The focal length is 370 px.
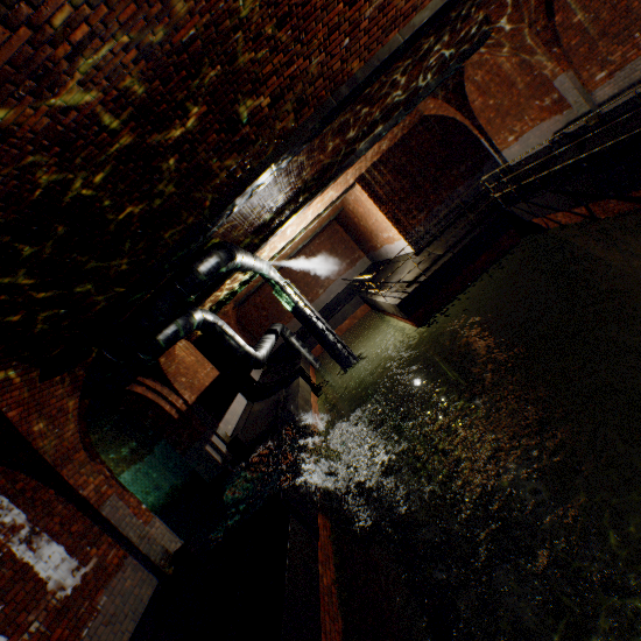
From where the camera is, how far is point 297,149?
5717 millimetres

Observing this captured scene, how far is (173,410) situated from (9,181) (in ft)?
27.9

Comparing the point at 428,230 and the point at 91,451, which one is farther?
the point at 428,230

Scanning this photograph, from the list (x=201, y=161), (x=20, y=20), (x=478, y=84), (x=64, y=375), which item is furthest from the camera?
(x=478, y=84)

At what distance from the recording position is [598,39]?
9230 millimetres

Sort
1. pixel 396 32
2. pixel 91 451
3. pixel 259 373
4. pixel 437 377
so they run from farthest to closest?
pixel 259 373 → pixel 437 377 → pixel 91 451 → pixel 396 32

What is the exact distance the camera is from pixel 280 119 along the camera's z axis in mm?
4974

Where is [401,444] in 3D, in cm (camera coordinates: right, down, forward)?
(336, 522, 1549)

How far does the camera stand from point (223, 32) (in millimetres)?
3237

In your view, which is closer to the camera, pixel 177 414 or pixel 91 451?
pixel 91 451

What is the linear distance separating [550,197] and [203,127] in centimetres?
1046

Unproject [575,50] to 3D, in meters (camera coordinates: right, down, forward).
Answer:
(6.56, -6.94, 9.87)

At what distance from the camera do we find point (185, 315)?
8582 mm

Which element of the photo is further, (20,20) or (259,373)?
(259,373)

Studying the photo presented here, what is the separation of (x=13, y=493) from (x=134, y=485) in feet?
21.2

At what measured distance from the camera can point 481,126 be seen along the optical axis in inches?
584

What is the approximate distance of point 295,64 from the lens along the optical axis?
437cm

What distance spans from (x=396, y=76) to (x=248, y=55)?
6.00 metres

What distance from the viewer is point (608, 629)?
20.9 feet

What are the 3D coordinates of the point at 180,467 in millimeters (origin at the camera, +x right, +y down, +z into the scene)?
(-4234, 4456, 11062)

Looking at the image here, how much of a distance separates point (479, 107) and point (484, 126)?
78 centimetres

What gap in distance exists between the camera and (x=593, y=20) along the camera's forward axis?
903 centimetres

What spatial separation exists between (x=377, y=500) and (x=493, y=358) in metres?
6.64
